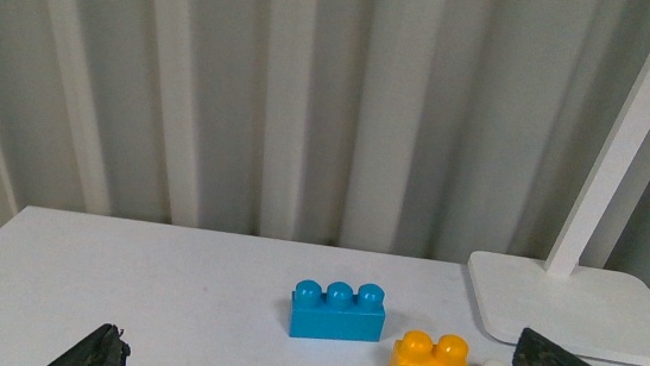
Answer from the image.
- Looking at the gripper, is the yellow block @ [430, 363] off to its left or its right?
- Right.
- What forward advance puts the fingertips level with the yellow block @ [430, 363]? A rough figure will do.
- Approximately 10 inches.
